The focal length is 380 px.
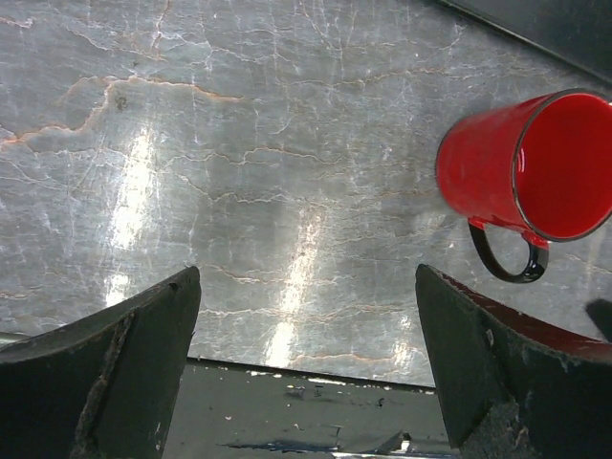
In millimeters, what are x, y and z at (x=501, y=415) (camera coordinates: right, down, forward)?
(42, 41, 82)

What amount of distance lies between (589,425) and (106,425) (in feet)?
0.31

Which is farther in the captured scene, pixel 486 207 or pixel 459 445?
pixel 486 207

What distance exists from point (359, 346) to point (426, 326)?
0.17 meters

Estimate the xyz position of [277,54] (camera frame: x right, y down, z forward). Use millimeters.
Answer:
(-23, -118, 248)

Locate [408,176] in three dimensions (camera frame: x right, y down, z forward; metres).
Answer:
(0.074, -0.041, 0.286)

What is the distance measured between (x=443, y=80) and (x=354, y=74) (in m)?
0.07

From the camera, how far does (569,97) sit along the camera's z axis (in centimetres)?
21.0

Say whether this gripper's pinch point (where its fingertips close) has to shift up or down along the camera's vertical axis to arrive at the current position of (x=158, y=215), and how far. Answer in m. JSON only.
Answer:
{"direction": "up", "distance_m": 0.030}

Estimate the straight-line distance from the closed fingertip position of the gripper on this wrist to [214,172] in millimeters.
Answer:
133

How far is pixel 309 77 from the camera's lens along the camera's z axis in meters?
0.26

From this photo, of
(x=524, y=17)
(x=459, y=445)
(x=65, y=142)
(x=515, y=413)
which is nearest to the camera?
(x=515, y=413)

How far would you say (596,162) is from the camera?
24.2 centimetres

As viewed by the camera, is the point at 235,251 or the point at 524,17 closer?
the point at 235,251

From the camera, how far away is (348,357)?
300mm

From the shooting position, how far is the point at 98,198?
0.24 m

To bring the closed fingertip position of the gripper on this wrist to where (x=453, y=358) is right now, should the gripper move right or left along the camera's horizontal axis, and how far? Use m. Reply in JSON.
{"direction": "right", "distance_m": 0.044}

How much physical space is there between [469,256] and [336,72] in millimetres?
183

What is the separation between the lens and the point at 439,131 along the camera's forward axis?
286 millimetres

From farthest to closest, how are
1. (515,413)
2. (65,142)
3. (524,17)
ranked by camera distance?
(524,17) > (65,142) > (515,413)

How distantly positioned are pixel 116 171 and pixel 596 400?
10.00 inches

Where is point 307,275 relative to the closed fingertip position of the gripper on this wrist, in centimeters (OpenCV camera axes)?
(-0.1, 1.4, 13.1)

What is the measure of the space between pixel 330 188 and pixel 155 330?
0.604 ft

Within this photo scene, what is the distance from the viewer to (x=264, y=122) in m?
0.25

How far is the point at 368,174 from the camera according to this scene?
27.8 centimetres

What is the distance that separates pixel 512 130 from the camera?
213mm

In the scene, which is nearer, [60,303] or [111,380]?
[111,380]
